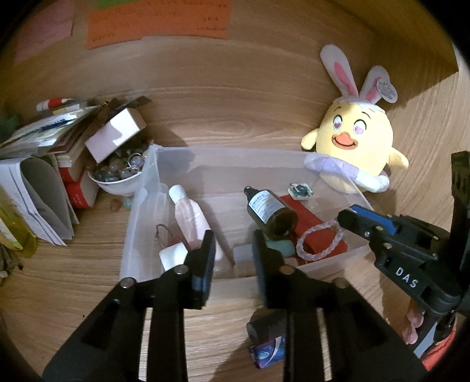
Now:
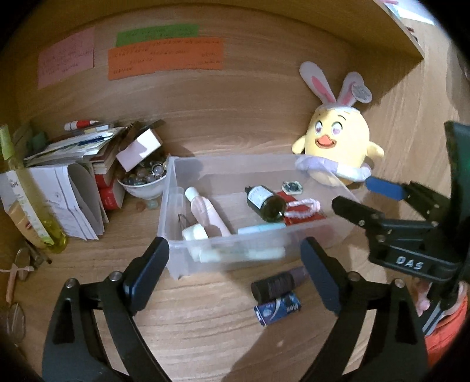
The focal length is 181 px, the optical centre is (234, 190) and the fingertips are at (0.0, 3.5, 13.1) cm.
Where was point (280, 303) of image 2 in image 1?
[280, 345]
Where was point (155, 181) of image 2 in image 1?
[130, 177]
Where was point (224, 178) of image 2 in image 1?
[219, 172]
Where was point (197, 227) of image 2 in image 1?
[179, 249]
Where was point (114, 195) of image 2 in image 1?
[83, 192]
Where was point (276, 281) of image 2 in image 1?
[278, 323]
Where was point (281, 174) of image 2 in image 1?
[287, 171]
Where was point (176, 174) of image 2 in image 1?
[159, 166]
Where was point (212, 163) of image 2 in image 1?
[205, 154]
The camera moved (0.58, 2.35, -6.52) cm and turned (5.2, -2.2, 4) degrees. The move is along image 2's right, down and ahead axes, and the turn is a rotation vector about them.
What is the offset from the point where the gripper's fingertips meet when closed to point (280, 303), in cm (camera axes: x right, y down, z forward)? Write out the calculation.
Same point in image 1: (280, 345)
Lens distortion: too large to triangulate
Depth by eye ≈ 16.8 cm
Right of the camera ≈ 5.1 cm
Down from the camera ≈ 12.7 cm
From the fingertips = (right, down, depth) - fingertips = (5.1, 12.7, 16.8) - (0.0, 3.5, 13.1) = (5.1, 9.2, 3.7) cm
Between the fingers? no
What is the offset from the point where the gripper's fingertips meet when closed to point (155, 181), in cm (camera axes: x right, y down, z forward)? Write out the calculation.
Same point in image 1: (130, 177)
Lens distortion: noticeable, but triangulation still works here
With the camera's turn undone = (130, 177) rotated by (-5.2, 2.2, -4) degrees = (139, 200)
Disparity in y = 200 - 181 = 19 px
Pixels from centre = 200 - 190 = 10 px
Depth = (focal length × move down - pixels from centre × move ahead) / disparity = (181 × 2.35 - 10 × (-6.52)) / 19 = (425.35 - (-65.2)) / 19 = 490.55 / 19 = 25.8 cm
Right of the camera ≈ -12.2 cm
Down from the camera ≈ -1.3 cm
From the fingertips = (right, down, depth) - fingertips = (-12.2, -1.3, 25.8) - (0.0, 3.5, 13.1) = (-12.2, -4.8, 12.7) cm
Between the fingers? no
